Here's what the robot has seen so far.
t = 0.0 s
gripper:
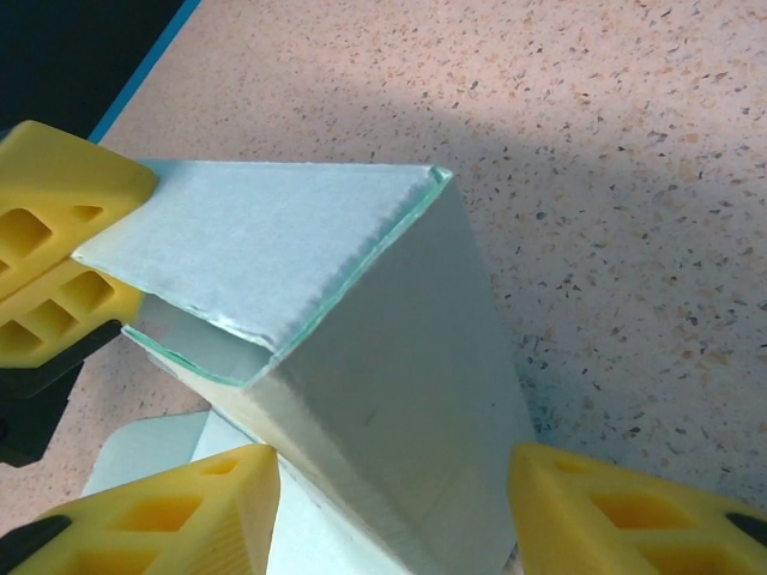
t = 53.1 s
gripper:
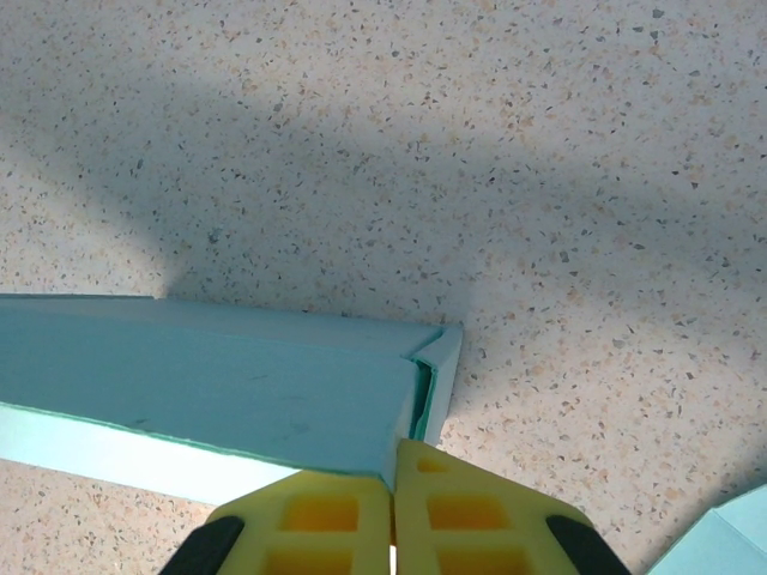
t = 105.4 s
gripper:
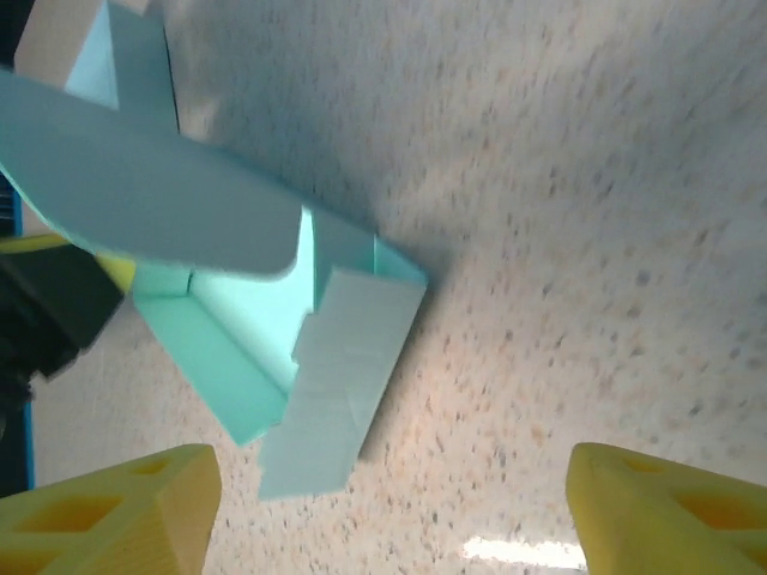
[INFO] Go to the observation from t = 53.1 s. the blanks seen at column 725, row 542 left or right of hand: Right
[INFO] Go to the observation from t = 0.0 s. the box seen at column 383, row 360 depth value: 7.2 cm
